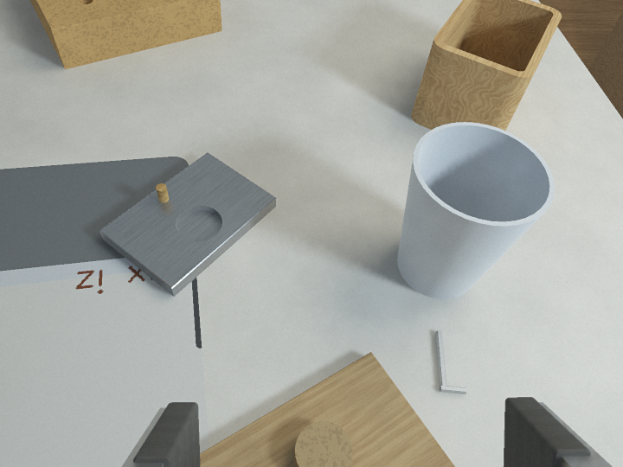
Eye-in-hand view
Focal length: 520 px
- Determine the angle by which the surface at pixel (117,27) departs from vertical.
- 0 degrees
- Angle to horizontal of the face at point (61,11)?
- 0 degrees
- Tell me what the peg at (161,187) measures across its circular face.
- 8 mm
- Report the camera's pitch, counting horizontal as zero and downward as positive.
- 53 degrees
